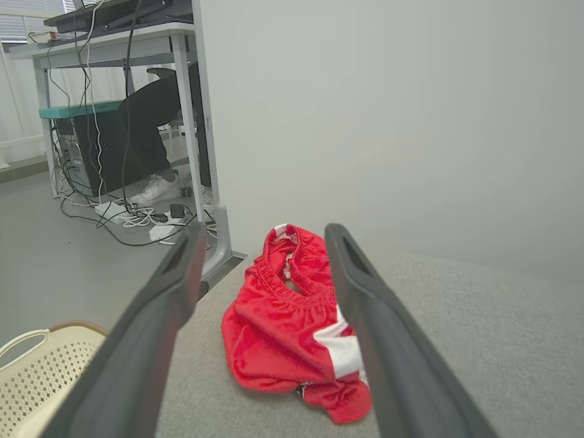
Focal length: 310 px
1. Which one is closer up, the surface at (454, 47) or the surface at (248, 400)?
the surface at (248, 400)
2. What's the camera's distance to the surface at (260, 65)?
0.756 meters
3. Q: distance between the surface at (260, 65) and the surface at (379, 99)?
0.305 meters
4. Give an estimate of the distance between the surface at (81, 281) and the surface at (248, 400).
1.172 meters
5. Please tell me the depth of the surface at (81, 281) as seen from the camera.
1.130 meters
6. Which is the far one, the surface at (62, 184) or the surface at (379, 99)?
the surface at (62, 184)
